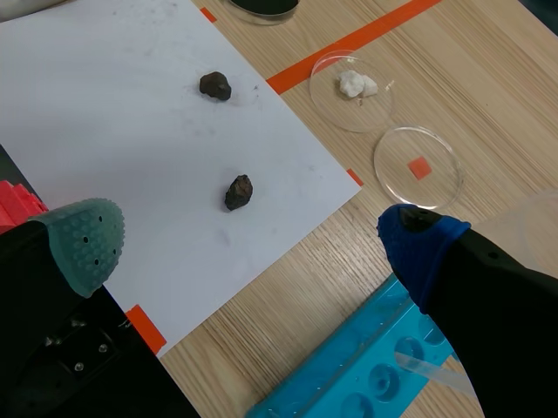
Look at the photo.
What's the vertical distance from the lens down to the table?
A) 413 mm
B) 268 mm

B

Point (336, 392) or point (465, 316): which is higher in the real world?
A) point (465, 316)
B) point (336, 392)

A

